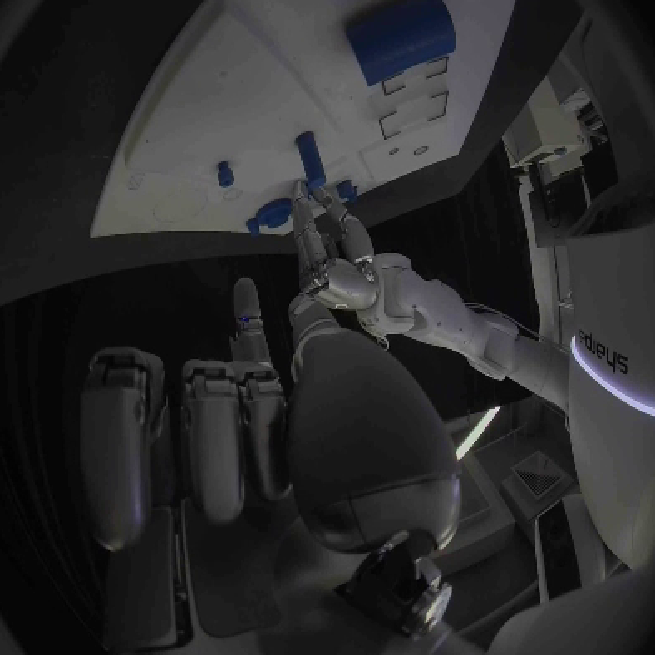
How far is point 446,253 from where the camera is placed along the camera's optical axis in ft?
4.100

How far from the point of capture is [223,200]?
233 millimetres

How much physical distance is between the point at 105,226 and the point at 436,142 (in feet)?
1.370

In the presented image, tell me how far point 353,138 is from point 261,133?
0.388ft

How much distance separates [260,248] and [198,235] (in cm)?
22.9

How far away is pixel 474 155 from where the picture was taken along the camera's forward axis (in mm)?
356

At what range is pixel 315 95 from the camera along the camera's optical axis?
0.463 feet

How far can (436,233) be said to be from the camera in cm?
120.7

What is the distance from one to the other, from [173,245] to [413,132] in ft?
1.155

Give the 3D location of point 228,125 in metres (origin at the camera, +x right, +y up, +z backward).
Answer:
(-0.063, 0.113, -0.120)

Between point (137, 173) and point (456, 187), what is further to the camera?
point (456, 187)

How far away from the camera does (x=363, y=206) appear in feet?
1.707

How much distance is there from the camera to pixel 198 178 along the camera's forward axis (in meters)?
0.156

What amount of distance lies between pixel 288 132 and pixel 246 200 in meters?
0.128

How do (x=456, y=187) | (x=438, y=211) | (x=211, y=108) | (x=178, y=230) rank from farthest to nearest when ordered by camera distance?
(x=438, y=211) → (x=456, y=187) → (x=178, y=230) → (x=211, y=108)

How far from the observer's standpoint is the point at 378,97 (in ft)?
0.501

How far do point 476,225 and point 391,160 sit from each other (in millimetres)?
1302

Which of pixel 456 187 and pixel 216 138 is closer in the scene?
pixel 216 138

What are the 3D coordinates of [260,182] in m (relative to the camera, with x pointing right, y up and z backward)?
(-0.072, 0.132, -0.223)

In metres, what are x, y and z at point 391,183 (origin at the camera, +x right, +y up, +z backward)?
(0.135, 0.233, -0.417)

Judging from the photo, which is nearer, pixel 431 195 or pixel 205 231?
pixel 205 231

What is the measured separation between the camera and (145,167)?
0.350 ft

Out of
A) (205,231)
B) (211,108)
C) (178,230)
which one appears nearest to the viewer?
(211,108)
